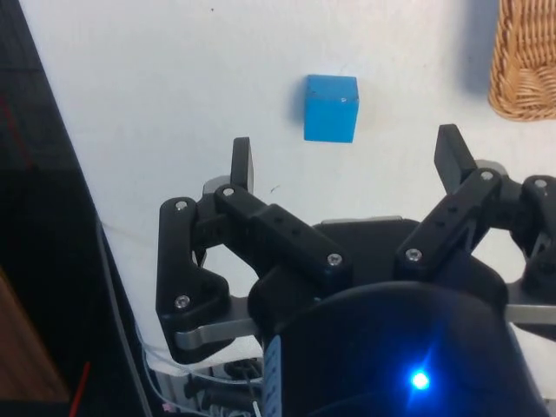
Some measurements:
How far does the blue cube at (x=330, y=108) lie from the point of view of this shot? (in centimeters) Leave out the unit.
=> 51.0
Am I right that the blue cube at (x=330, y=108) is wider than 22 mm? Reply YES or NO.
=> YES.
